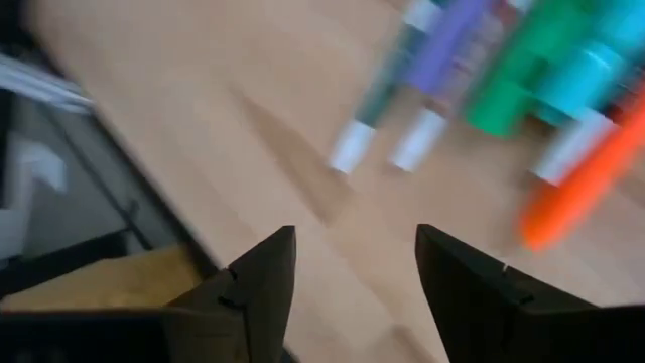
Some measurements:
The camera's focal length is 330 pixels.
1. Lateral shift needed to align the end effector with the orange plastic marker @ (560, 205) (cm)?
8.4 cm to the right
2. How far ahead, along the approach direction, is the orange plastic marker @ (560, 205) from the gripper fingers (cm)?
2.4 cm
